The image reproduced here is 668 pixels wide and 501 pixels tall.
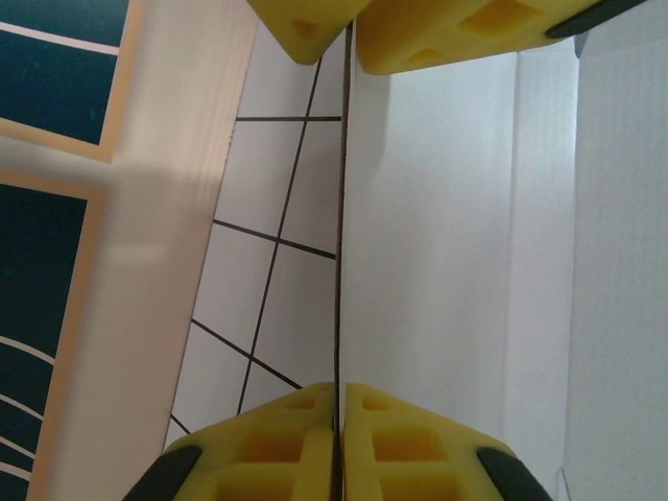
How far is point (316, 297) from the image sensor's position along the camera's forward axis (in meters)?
0.302

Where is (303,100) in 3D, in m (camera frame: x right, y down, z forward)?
(-0.023, -0.124, 0.335)

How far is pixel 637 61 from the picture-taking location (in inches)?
7.51

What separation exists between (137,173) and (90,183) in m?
0.037

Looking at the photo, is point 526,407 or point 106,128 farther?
point 106,128

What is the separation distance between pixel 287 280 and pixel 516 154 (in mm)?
185

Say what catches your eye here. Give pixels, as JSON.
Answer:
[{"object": "white sheet", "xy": [449, 231]}]

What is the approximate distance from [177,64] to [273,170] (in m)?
0.121

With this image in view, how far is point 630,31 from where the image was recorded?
0.192 m

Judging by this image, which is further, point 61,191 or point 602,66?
point 61,191

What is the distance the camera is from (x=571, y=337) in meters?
0.216

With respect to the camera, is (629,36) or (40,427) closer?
(629,36)

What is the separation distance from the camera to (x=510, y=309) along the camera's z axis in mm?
221

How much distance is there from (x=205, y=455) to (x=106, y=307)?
13.09 inches

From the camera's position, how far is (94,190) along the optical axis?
1.053ft

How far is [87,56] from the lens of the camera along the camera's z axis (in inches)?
11.74

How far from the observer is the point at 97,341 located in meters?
0.347

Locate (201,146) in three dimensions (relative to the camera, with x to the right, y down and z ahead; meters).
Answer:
(-0.119, -0.097, 0.377)
